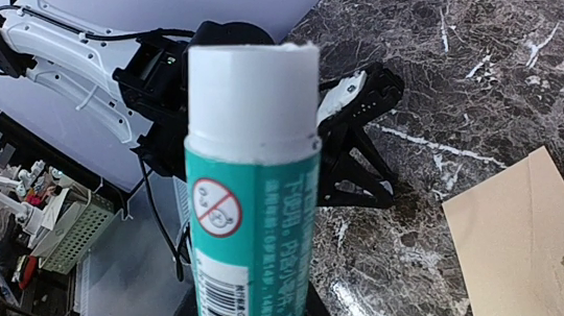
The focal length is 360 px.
Prompt: Which side of the envelope, left or right, should a spoon go if it must sit between the envelope and the small white cap @ [253, 92] in the picture?
Response: left

Prompt: Suppose the camera were aimed squarely at the small white cap @ [253, 92]. Which way, left or right, should it pan to center the envelope?
Response: right

Prompt: In a depth visualization where nearer surfaces are drawn brighter, which would appear darker, the envelope or the small white cap @ [253, 92]?
Response: the envelope

Prompt: If the lens is focused on the small white cap @ [253, 92], should I tell the photographer to turn the focus farther or nearer to sharpen the envelope?
Response: farther

